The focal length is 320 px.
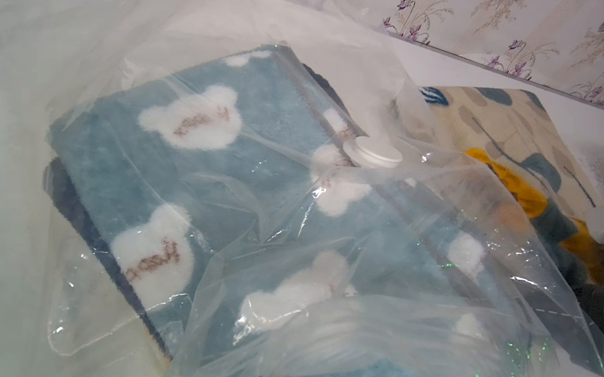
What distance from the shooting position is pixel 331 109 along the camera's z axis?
0.931ft

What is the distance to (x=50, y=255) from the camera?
0.23 m

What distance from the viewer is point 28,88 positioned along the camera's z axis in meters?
0.29

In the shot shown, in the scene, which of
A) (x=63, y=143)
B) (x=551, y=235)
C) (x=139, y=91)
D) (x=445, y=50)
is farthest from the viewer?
(x=445, y=50)

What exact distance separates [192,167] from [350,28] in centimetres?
42.3

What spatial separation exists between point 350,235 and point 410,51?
449mm

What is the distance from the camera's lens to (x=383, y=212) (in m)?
0.23

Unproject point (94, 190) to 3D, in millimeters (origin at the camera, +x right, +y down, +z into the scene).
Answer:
(-136, 1, 198)

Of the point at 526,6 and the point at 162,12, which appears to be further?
the point at 526,6

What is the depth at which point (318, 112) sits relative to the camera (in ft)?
0.90

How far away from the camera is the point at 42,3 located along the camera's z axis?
34.9cm

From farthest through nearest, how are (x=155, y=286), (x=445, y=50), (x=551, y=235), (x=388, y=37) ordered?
(x=445, y=50)
(x=388, y=37)
(x=551, y=235)
(x=155, y=286)

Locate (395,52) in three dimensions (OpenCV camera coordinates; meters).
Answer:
(0.148, -0.204, 0.548)

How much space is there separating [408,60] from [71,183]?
0.51 metres

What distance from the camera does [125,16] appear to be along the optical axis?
0.38 m

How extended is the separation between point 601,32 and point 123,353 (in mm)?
837

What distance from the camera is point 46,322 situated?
21.3 cm

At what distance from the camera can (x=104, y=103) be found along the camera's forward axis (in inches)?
9.00

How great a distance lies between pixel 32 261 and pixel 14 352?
6.2 centimetres

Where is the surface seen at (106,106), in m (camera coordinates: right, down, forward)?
(-0.145, -0.057, 0.228)

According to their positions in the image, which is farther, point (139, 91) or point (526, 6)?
point (526, 6)

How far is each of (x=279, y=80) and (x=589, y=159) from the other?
0.58m

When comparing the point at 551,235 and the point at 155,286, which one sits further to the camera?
the point at 551,235
